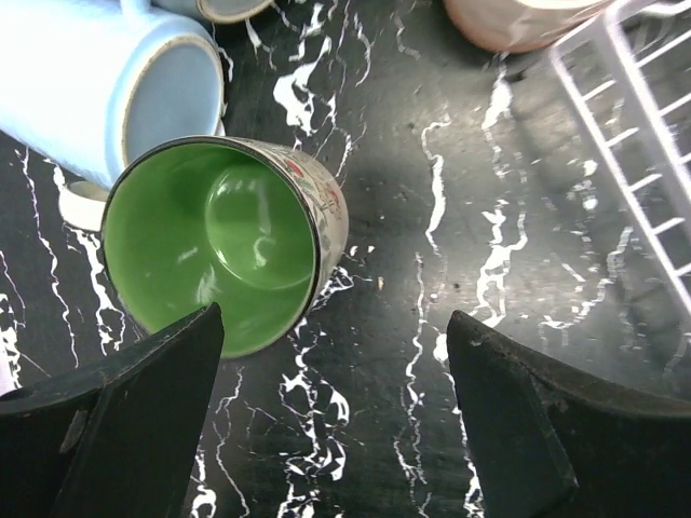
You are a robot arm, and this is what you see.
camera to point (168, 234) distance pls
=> 22.7 centimeters
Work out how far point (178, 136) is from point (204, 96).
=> 2.8 centimeters
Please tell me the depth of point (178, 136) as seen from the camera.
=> 24.8 centimeters
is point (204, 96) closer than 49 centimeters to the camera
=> Yes
